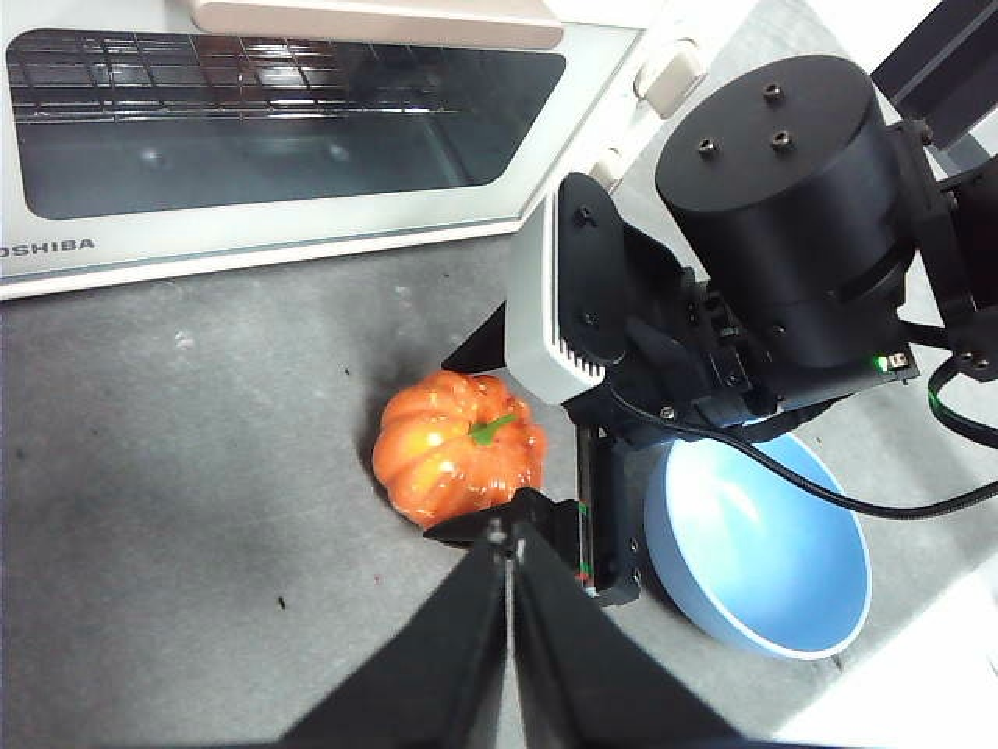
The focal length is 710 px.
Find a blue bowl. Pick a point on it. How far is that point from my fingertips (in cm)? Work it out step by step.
Where the fingertips would meet: at (516, 545), depth ≈ 12.3 cm
Blue bowl: at (764, 562), depth ≈ 42.3 cm
Ahead = object depth - fingertip depth = 42.3 - 12.3 = 30.0 cm
Right of the fingertips ≈ 15.0 cm
Down from the fingertips ≈ 8.2 cm
Straight-line distance = √(ahead² + right² + down²) = √(30.0² + 15.0² + 8.2²) = 34.5 cm
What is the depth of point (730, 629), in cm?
34.2
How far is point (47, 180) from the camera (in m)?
0.254
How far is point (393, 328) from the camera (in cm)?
40.1
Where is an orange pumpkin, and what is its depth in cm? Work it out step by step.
Pixel: (459, 445)
Edges: (380, 482), (528, 408)
Size in pixels = √((528 - 380)² + (482 - 408)²) = 165 px
Real size ≈ 8.3 cm
Distance = focal length · real size / size in pixels = 710 · 8.3 / 165 = 35.7 cm
